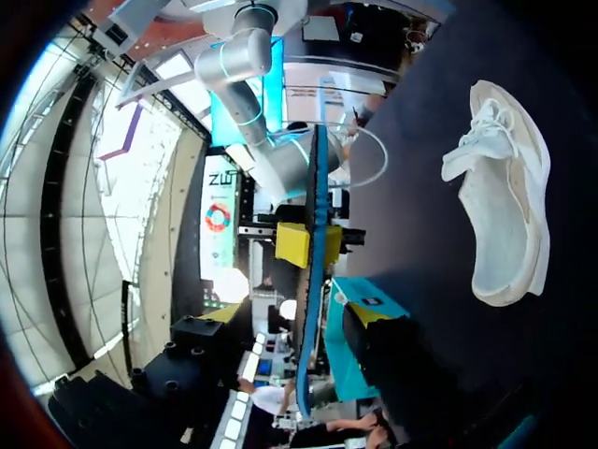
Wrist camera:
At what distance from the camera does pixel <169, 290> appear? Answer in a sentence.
The depth of pixel <169, 290> is 15.4 feet.
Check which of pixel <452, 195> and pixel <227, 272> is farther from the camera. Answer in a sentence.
Between pixel <227, 272> and pixel <452, 195>, the one that lies farther from the camera is pixel <227, 272>.
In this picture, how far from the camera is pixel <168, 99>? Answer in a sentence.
From where the picture was taken, pixel <168, 99> is about 11.8 feet away.
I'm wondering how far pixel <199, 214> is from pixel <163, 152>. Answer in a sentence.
The vector from pixel <163, 152> to pixel <199, 214> has a length of 8.0 feet.
